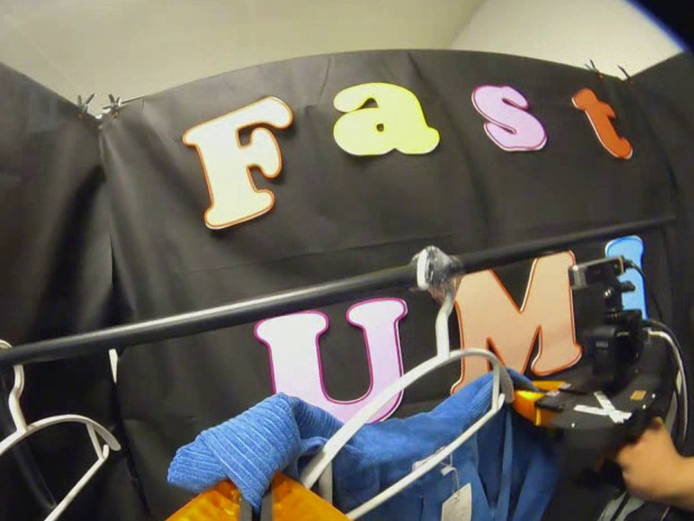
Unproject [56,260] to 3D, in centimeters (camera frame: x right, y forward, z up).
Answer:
(-54.6, 52.1, 2.1)

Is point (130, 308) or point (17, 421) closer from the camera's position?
point (17, 421)

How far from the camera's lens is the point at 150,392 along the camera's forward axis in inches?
27.69

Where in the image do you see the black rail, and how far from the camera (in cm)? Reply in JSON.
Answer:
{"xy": [255, 307], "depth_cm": 21.4}

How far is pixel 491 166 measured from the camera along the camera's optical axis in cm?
72.6

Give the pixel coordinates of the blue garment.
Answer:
[401, 458]

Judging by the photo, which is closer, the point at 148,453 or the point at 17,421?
the point at 17,421

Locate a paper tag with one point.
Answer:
(457, 518)

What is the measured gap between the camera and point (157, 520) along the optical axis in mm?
620

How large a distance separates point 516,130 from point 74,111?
1.079 metres

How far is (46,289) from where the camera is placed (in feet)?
1.574

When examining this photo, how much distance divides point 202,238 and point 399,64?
69.0cm

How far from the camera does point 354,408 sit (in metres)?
0.683

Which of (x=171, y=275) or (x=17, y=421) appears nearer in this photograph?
(x=17, y=421)

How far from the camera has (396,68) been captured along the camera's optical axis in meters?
0.771

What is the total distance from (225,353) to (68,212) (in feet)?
1.655

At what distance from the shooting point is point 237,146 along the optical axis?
29.54 inches

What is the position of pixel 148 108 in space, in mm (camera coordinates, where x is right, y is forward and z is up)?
(-487, 773, 488)

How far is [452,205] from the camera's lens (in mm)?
709

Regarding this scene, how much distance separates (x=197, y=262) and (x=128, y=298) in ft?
0.653
